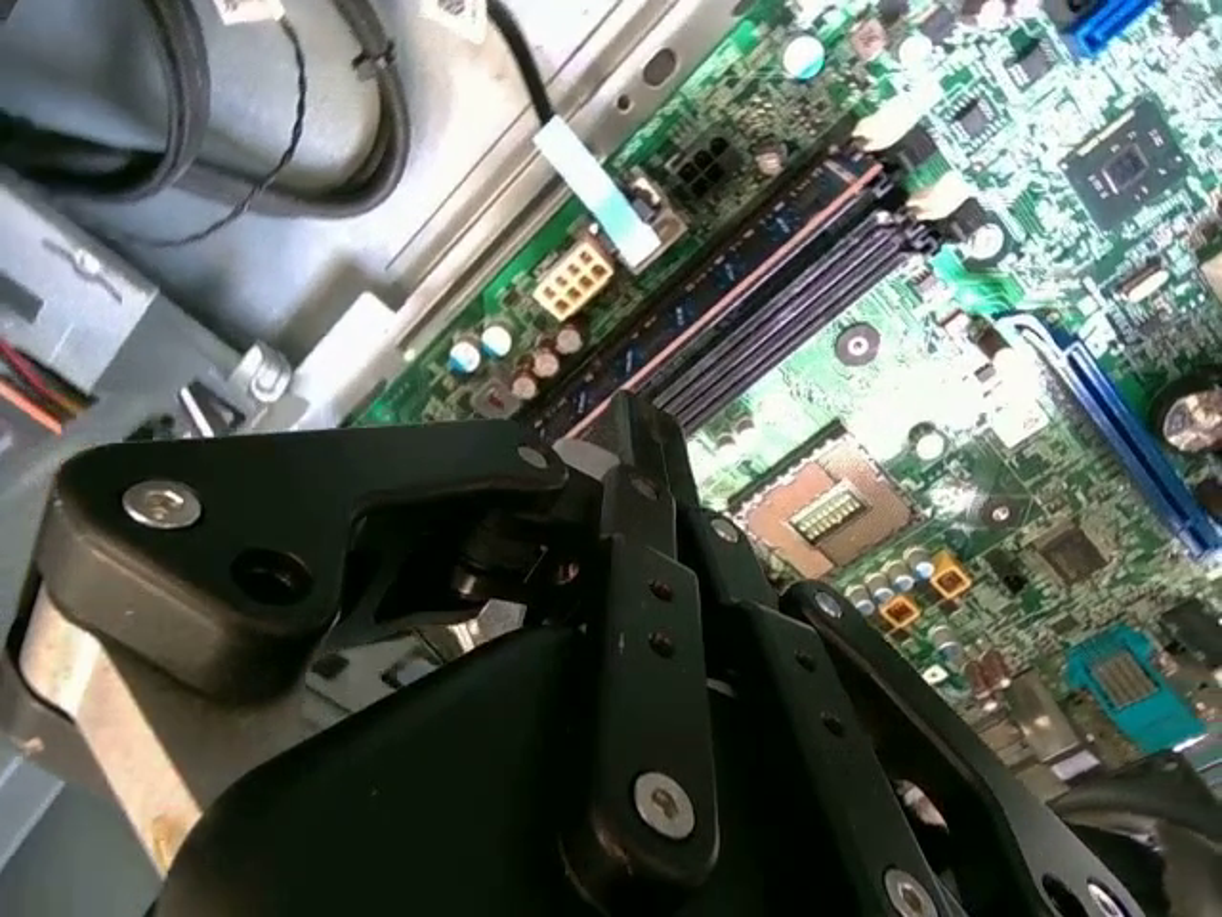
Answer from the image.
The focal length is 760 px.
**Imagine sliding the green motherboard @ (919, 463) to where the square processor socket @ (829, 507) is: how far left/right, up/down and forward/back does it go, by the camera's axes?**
left 1.0 inches, down 0.5 inches, forward 0.3 inches

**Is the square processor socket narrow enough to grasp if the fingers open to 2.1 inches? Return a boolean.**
true

